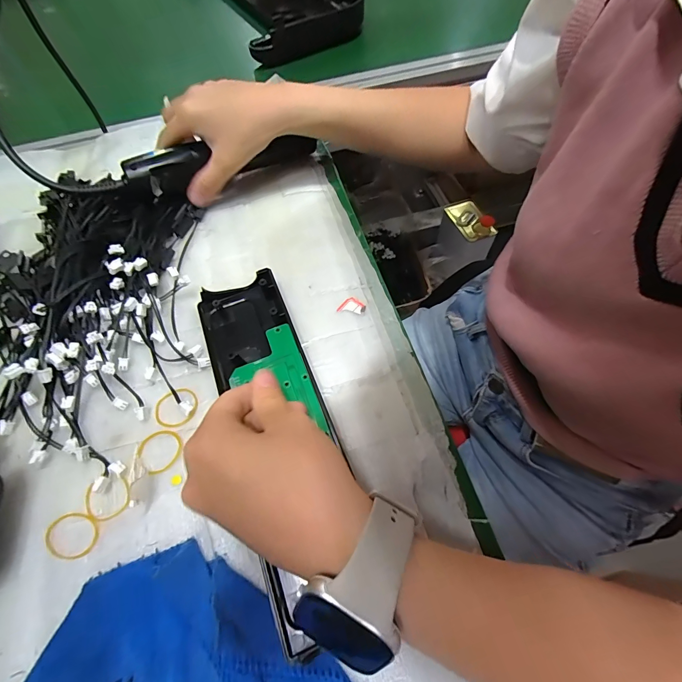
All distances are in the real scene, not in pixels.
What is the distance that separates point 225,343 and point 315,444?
14.3cm

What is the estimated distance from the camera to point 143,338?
0.27 metres

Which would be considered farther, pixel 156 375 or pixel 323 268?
pixel 323 268

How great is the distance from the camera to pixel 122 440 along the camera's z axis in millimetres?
243

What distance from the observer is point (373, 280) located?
30.7cm

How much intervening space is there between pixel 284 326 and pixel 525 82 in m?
0.24

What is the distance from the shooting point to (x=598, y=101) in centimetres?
19.7

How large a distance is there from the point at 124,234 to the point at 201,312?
0.369ft

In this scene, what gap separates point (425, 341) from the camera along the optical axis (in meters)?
0.50

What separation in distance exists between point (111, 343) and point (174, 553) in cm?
16.2

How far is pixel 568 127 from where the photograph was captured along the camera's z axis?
22.6 centimetres

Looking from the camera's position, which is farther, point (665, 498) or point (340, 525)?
point (665, 498)

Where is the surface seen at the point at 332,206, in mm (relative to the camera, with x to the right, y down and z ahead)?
(-8, -139, 357)

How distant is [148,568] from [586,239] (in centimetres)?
32.5

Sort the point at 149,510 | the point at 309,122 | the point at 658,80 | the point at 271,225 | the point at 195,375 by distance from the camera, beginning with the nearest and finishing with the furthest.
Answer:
the point at 658,80, the point at 149,510, the point at 195,375, the point at 309,122, the point at 271,225

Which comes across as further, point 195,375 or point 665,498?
point 665,498

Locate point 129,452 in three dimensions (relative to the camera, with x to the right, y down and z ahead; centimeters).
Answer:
(-14.7, 7.7, 23.9)

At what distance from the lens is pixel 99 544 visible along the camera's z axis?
208 millimetres

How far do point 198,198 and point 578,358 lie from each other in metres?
0.35

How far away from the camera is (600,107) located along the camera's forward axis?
19.6 centimetres

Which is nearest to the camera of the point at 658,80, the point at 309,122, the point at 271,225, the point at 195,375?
the point at 658,80

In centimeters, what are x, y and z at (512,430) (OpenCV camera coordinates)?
(18.8, 9.8, 37.7)

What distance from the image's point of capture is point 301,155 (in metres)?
0.38
